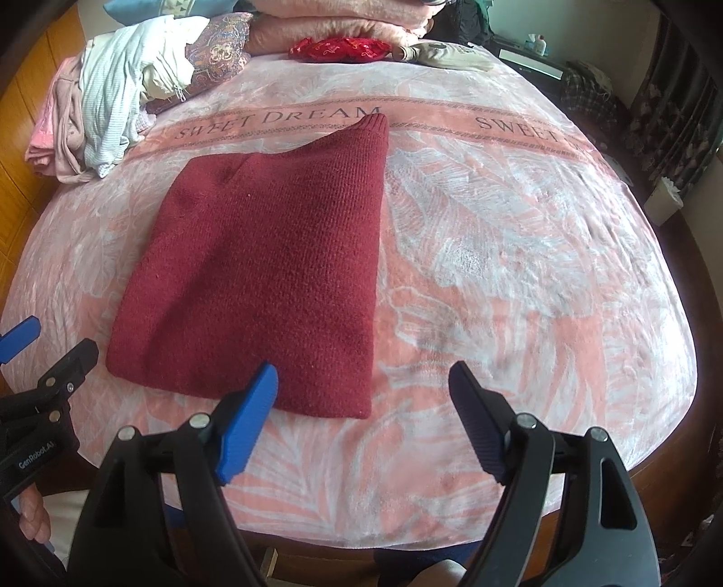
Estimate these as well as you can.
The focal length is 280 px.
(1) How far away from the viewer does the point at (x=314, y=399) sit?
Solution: I'd say 6.8in.
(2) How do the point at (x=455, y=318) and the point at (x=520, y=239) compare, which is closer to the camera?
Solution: The point at (x=455, y=318) is in front.
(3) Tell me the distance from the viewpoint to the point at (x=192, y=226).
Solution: 8.2in.
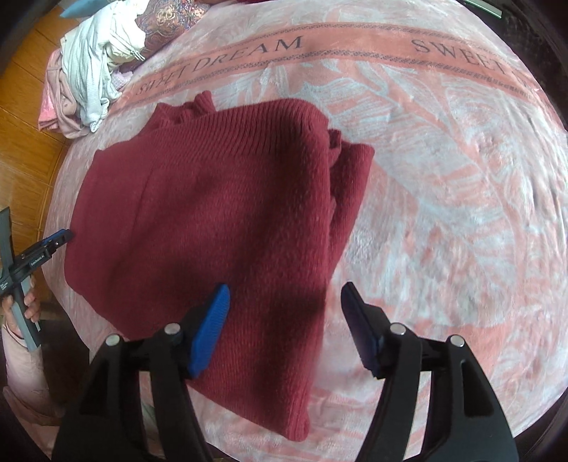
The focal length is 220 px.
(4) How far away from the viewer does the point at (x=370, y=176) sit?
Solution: I'd say 6.6in.
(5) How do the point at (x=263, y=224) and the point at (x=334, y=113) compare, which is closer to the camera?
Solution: The point at (x=263, y=224) is in front.
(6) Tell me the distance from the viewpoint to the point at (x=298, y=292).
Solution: 5.2in.
